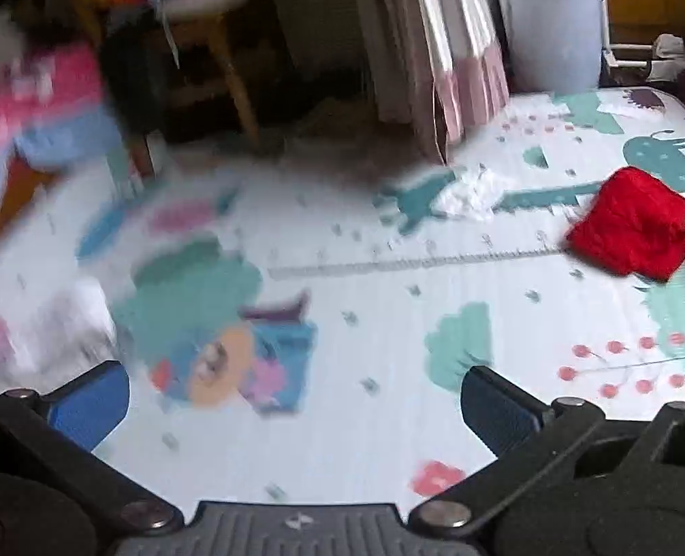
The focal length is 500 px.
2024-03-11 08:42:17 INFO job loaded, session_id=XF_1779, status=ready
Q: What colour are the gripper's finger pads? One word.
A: Blue
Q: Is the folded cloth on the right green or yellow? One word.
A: Red
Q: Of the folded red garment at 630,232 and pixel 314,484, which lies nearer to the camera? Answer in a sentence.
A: I'd say pixel 314,484.
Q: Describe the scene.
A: A gripper with two open fingers is held over a pale floor mat printed with cartoon shapes. A folded cloth lies on the right, with crumpled white items nearby and on the left. Hanging striped fabric and wooden furniture legs are visible in the background.
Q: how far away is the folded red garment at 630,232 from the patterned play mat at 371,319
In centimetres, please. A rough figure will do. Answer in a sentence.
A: They're about 45 cm apart.
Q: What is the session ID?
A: The session ID is XF_1779.
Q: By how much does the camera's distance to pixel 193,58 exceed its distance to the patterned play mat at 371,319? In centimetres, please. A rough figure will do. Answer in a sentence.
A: Pixel 193,58 is 44 cm farther back.
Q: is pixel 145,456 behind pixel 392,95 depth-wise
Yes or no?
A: no
